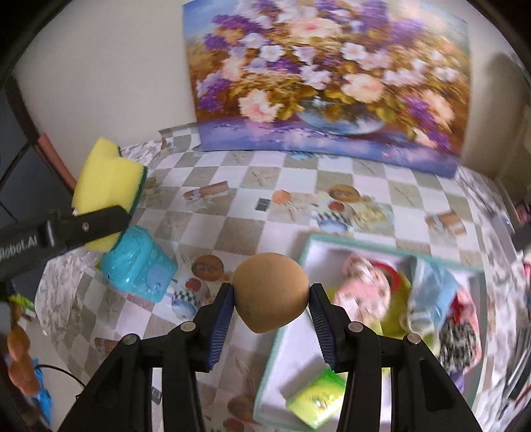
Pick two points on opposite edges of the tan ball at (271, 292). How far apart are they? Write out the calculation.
True size ≈ 4.6 cm
Opposite edges: (251, 256), (288, 323)
Size in pixels = √((288 - 251)² + (323 - 256)²) = 77 px
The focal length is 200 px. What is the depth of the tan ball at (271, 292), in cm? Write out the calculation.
Depth = focal length · true size / size in pixels = 200 · 4.6 / 77 = 11.9 cm
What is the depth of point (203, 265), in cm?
28.4
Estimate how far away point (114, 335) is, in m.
0.232
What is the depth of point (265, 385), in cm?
18.2
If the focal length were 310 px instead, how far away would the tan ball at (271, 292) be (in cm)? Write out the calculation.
Depth = focal length · true size / size in pixels = 310 · 4.6 / 77 = 18.5 cm
